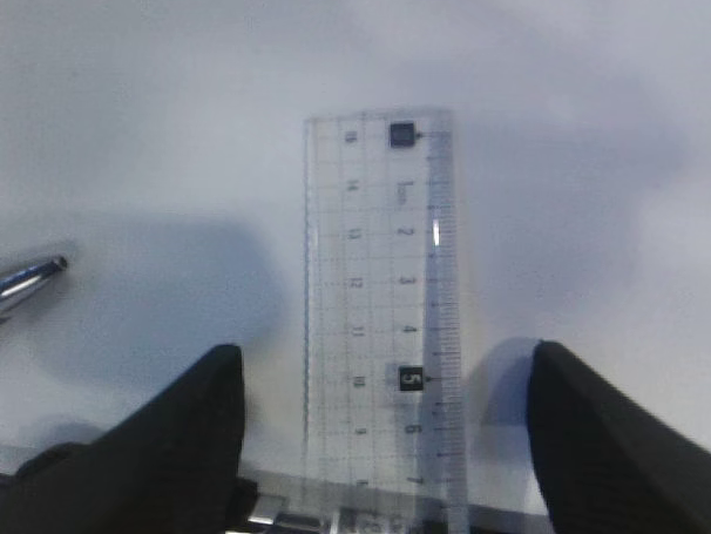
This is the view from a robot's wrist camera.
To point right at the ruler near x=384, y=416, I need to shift 0.1cm left and 0.7cm down.
